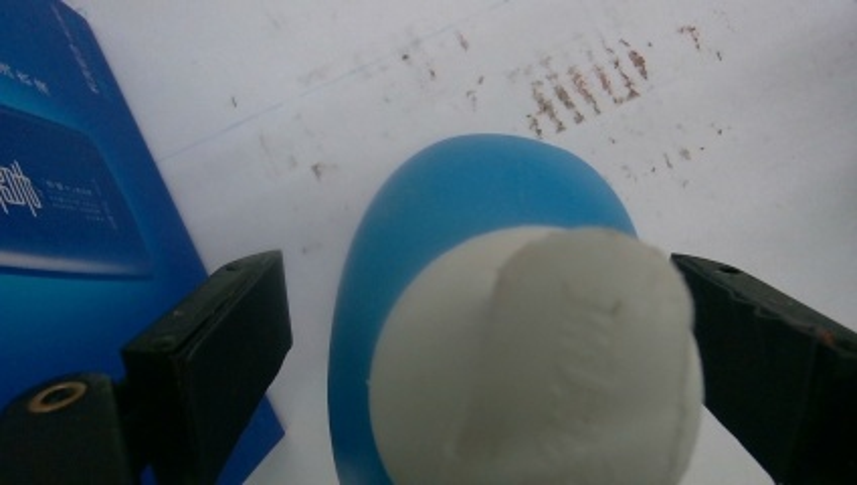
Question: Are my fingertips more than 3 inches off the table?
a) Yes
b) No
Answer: a

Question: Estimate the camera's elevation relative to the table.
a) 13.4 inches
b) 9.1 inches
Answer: b

